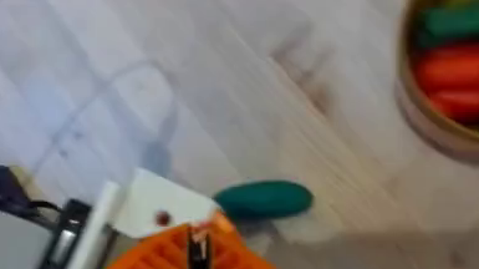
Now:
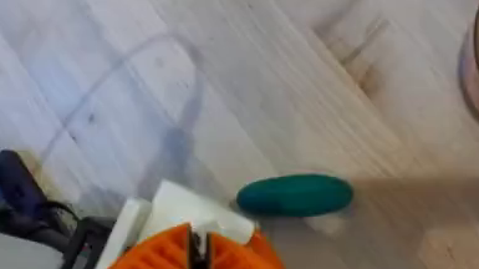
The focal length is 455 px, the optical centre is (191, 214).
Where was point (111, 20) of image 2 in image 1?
[97, 50]
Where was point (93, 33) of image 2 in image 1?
[81, 61]
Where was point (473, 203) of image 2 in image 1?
[416, 204]
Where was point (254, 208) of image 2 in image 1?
[228, 210]
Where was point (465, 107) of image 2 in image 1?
[406, 120]
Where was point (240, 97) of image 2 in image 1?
[211, 115]
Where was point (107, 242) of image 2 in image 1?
[89, 220]
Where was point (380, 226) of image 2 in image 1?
[336, 226]
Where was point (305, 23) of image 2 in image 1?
[265, 51]
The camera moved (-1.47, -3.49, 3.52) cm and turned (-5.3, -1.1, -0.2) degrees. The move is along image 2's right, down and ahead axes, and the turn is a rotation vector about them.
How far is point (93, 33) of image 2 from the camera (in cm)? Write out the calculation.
Match in image 1: (81, 61)
Lens distortion: small
Corrected for the turn = (81, 61) rotated by (5.3, 1.1, 0.2) degrees = (87, 13)
Disparity in y = 13 - 33 = -20 px
Pixels from centre = 13 - 214 = -201 px
Depth = (focal length * move down - pixels from centre * move ahead) / disparity = (455 * (-3.49) - (-201) * 3.52) / (-20) = (-1587.95 - (-707.52)) / (-20) = -880.43 / (-20) = 44.0 cm
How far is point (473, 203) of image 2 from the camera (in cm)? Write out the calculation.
Match in image 1: (416, 204)
Lens distortion: small
Corrected for the turn = (416, 204) rotated by (5.3, 1.1, 0.2) degrees = (429, 162)
Disparity in x = 429 - 473 = -44 px
Pixels from centre = 429 - 191 = 238 px
Depth = (focal length * move right - pixels from centre * move ahead) / disparity = (455 * (-1.47) - 238 * 3.52) / (-44) = (-668.85 - 837.76) / (-44) = -1506.61 / (-44) = 34.2 cm
